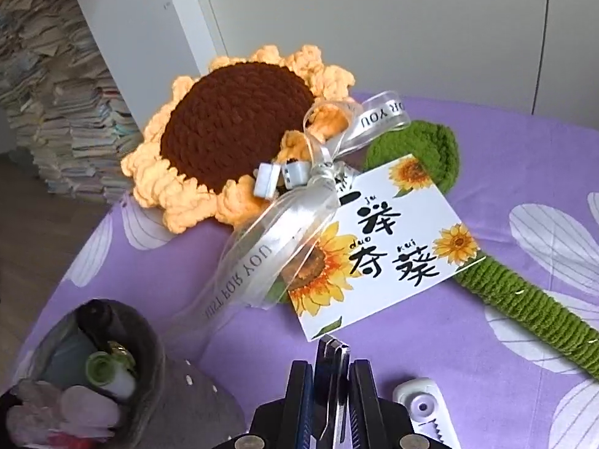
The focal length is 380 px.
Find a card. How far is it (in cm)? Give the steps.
Position in the image: (396, 239)
Opposite edges: (295, 275), (449, 206)
Size in the image = sqrt((449 - 295)^2 + (275 - 206)^2) = 169 px
Physical size ≈ 10.2 cm
Depth = focal length * physical size / size in the image = 380 * 10.2 / 169 = 22.9 cm
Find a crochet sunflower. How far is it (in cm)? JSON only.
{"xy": [236, 118], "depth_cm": 25.2}
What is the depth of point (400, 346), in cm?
21.2
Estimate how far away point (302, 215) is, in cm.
20.3
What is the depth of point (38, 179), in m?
1.494
